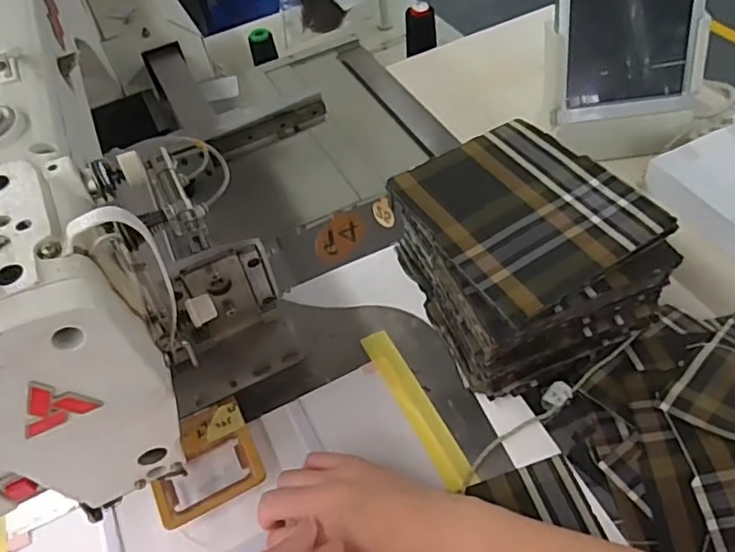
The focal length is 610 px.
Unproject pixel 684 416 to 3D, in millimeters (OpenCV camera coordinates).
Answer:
(234, 104, 450)

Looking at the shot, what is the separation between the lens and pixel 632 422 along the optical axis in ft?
1.514

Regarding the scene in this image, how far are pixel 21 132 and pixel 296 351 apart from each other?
0.252 metres

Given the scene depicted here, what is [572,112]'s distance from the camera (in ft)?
2.151

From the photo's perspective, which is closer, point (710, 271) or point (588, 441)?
point (588, 441)

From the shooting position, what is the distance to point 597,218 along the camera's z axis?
1.485 feet

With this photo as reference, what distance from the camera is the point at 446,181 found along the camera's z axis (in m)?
0.492

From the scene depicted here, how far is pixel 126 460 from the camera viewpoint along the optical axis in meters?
0.376

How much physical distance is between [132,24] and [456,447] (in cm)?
65.9

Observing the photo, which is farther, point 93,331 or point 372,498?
point 372,498

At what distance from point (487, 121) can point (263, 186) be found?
27.7 cm

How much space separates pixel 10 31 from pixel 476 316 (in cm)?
40.0

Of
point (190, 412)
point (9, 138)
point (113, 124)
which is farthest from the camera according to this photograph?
point (113, 124)

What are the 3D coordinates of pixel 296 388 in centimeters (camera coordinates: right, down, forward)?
(-6.2, 9.7, 52.4)

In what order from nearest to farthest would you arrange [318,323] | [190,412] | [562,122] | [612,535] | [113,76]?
[612,535] → [190,412] → [318,323] → [562,122] → [113,76]

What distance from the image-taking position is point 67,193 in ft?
1.096

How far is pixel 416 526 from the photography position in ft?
1.244

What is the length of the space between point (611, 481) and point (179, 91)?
2.029 feet

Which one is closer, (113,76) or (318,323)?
(318,323)

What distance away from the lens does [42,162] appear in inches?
13.30

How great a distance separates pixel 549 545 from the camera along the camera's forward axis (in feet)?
1.221

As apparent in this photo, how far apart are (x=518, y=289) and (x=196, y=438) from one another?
0.272 meters

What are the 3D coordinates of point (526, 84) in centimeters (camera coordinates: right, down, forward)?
(19.6, -23.6, 75.1)
